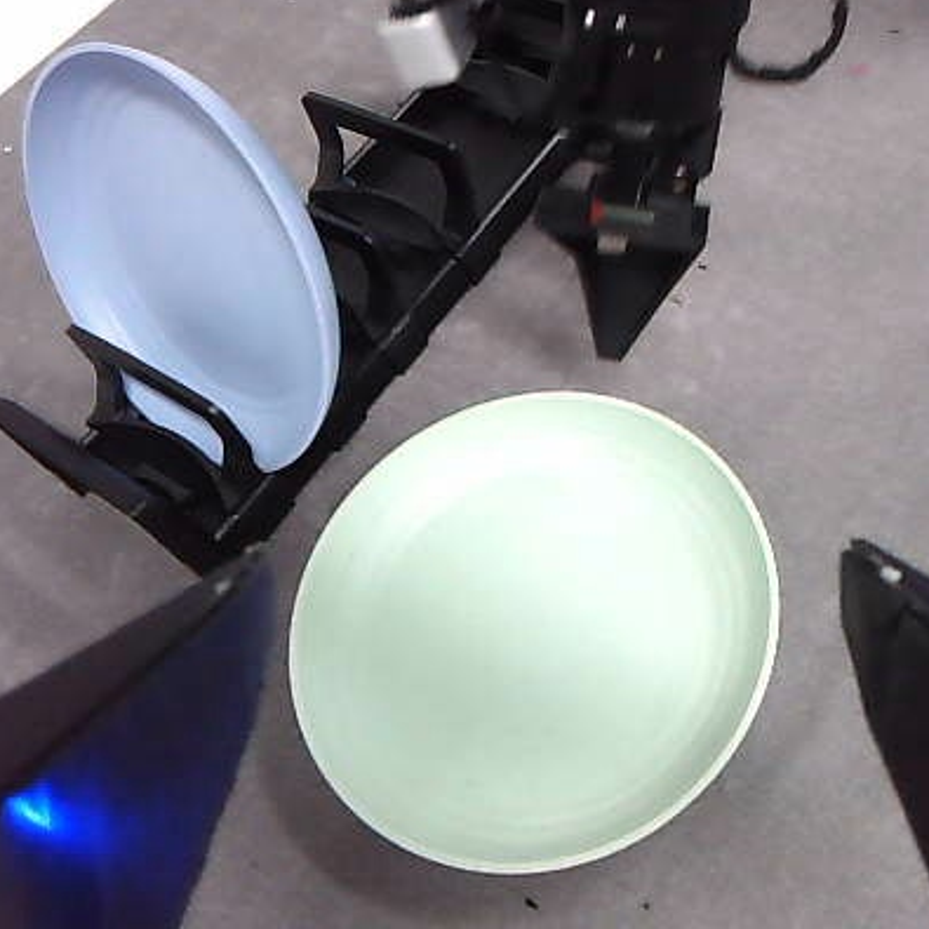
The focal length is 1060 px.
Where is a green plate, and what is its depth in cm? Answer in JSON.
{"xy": [532, 624], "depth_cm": 44.9}
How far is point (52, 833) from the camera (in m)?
0.084
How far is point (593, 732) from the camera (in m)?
0.419
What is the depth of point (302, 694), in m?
0.428
